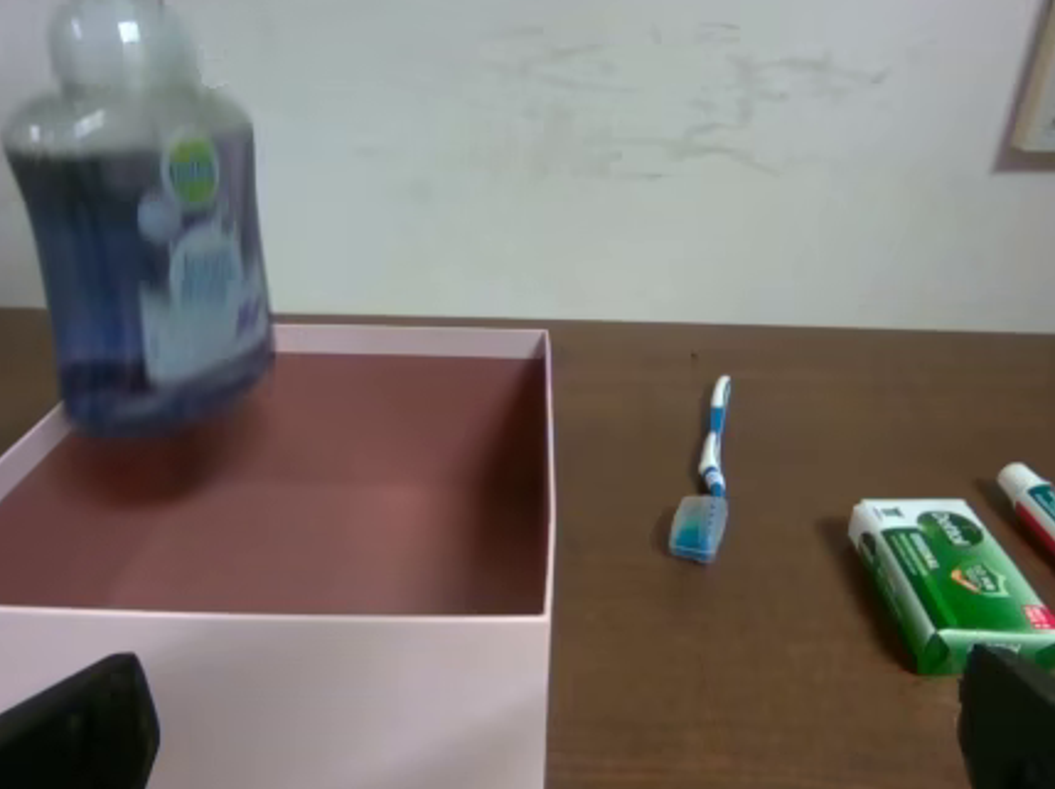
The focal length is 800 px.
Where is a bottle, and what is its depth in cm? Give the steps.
Position in the image: (131, 148)
Edges: (31, 219), (251, 168)
Span in pixels = sqrt((251 - 31)^2 + (219 - 168)^2) = 226 px
Actual span: about 7.0 cm
Distance = focal length * actual span / span in pixels = 800 * 7.0 / 226 = 24.8 cm
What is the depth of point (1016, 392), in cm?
54.0
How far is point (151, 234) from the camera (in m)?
0.26
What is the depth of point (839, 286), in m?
0.62
